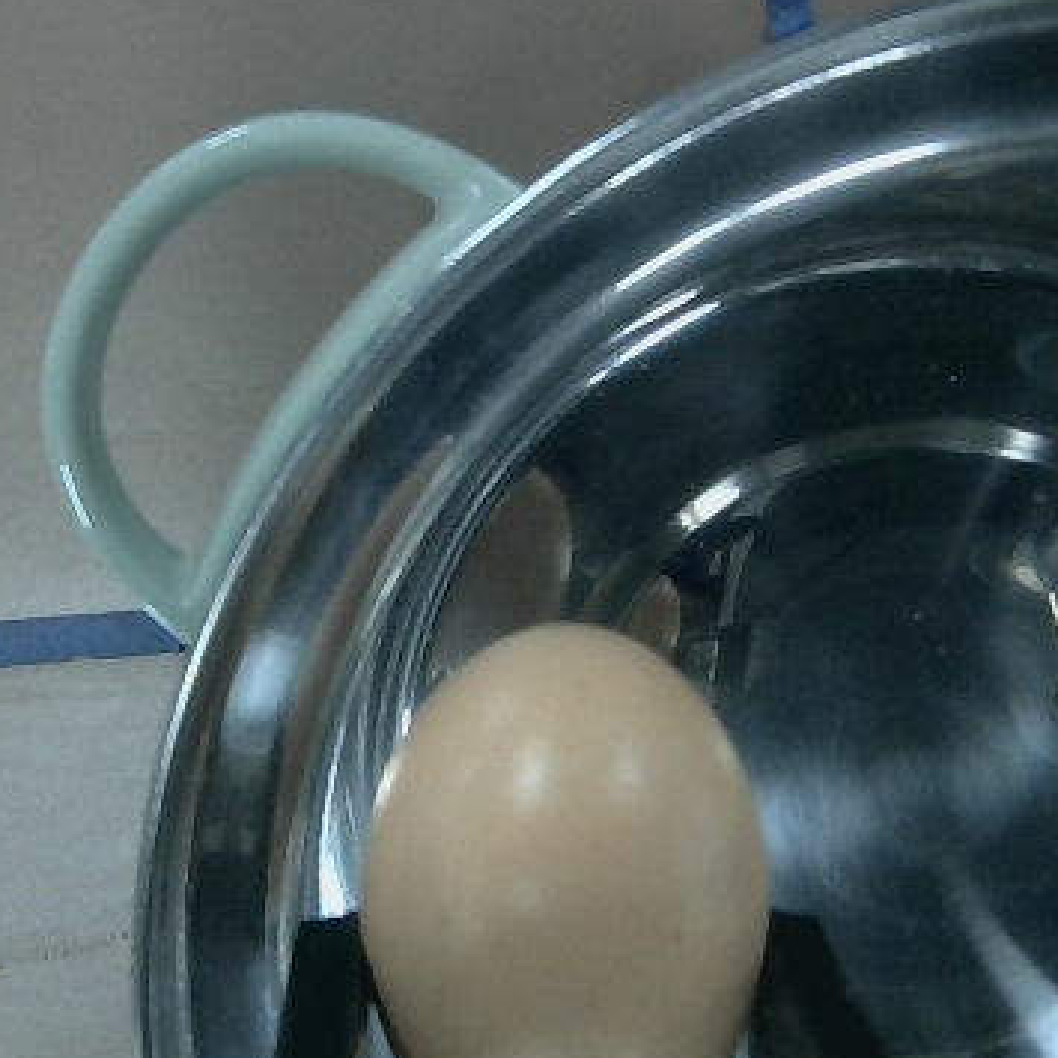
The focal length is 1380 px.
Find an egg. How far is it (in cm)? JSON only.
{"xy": [564, 871], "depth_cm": 13.4}
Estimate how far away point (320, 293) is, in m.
0.292
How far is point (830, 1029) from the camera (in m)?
0.131
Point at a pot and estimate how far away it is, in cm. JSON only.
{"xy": [928, 379], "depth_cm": 22.9}
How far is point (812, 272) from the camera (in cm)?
20.0
